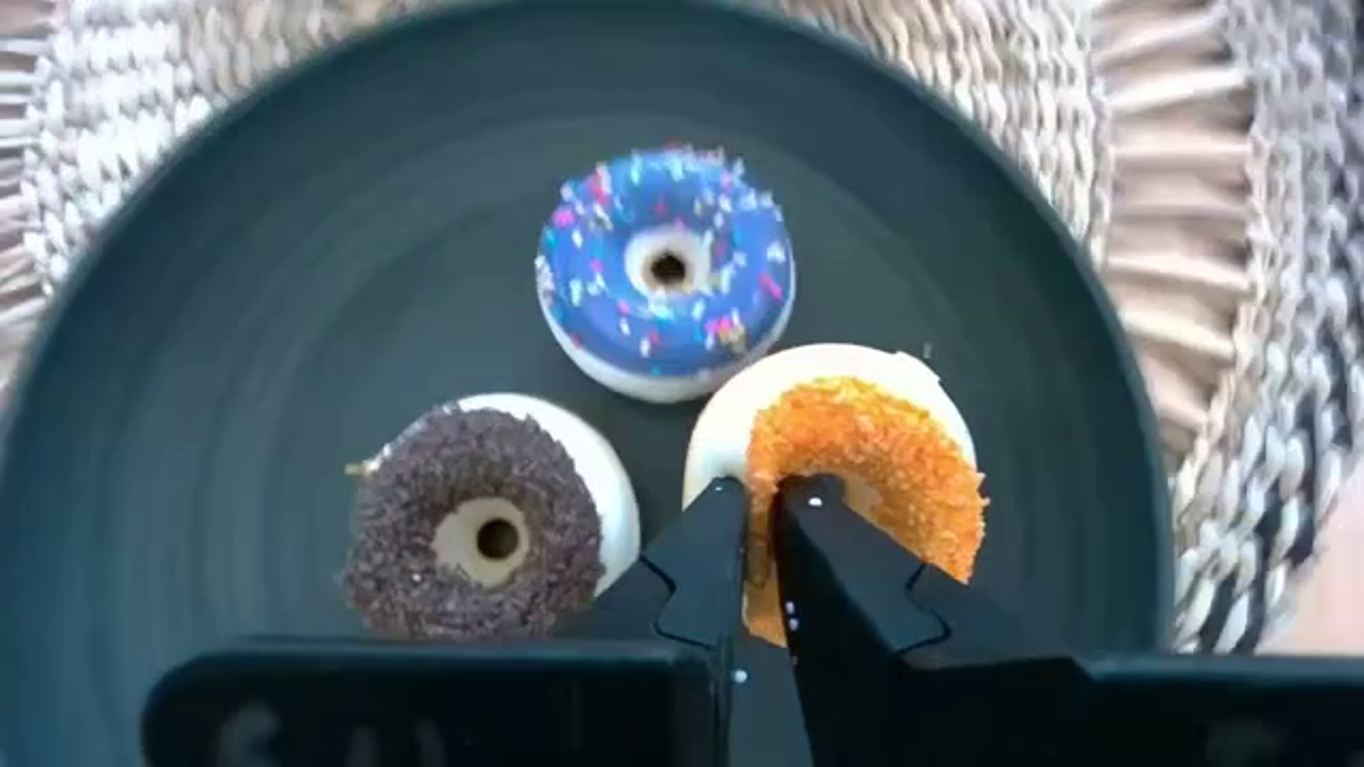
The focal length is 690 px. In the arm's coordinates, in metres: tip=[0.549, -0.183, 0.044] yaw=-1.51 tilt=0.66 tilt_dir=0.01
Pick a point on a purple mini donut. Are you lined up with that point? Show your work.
Purple mini donut: at (666, 265)
Where the gripper would land if lowered vertically: (736, 529)
Error right in the picture ≈ -0.014 m
Error up in the picture ≈ 0.048 m
Picture right, in the arm's axes = (cos(yaw), sin(yaw)) = (cos(-1.51), sin(-1.51)) = (0.061, -0.998)
Picture up, in the arm's axes = (-sin(yaw), cos(yaw)) = (0.998, 0.061)
Move = error right · picture right + error up · picture up = -0.014 · (0.061, -0.998) + 0.048 · (0.998, 0.061) = (0.047, 0.017) m
Target = tip + move = (0.549, -0.183) + (0.047, 0.017) = (0.596, -0.166) m
Distance to move = √(0.047² + 0.017²) = 0.050 m
Lined up (within 0.02 m)? 0.050 ≥ 0.02, so no
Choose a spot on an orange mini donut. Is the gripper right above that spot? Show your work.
Orange mini donut: at (874, 469)
Where the gripper would land if lowered vertically: (736, 529)
Error right in the picture ≈ 0.019 m
Error up in the picture ≈ 0.006 m
Picture right, in the arm's axes = (cos(yaw), sin(yaw)) = (cos(-1.51), sin(-1.51)) = (0.061, -0.998)
Picture up, in the arm's axes = (-sin(yaw), cos(yaw)) = (0.998, 0.061)
Move = error right · picture right + error up · picture up = 0.019 · (0.061, -0.998) + 0.006 · (0.998, 0.061) = (0.007, -0.019) m
Target = tip + move = (0.549, -0.183) + (0.007, -0.019) = (0.556, -0.202) m
Distance to move = √(0.007² + (-0.019)²) = 0.02025 m
Lined up (within 0.02 m)? 0.02025 ≥ 0.02, so no
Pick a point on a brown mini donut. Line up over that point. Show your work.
Brown mini donut: at (480, 523)
Where the gripper would land if lowered vertically: (736, 529)
Error right in the picture ≈ -0.045 m
Error up in the picture ≈ -0.001 m
Picture right, in the arm's axes = (cos(yaw), sin(yaw)) = (cos(-1.51), sin(-1.51)) = (0.061, -0.998)
Picture up, in the arm's axes = (-sin(yaw), cos(yaw)) = (0.998, 0.061)
Move = error right · picture right + error up · picture up = -0.045 · (0.061, -0.998) + (-0.001) · (0.998, 0.061) = (-0.004, 0.045) m
Target = tip + move = (0.549, -0.183) + (-0.004, 0.045) = (0.545, -0.138) m
Distance to move = √((-0.004)² + 0.045²) = 0.045 m
Lined up before moving (within 0.02 m)? 0.045 ≥ 0.02, so no
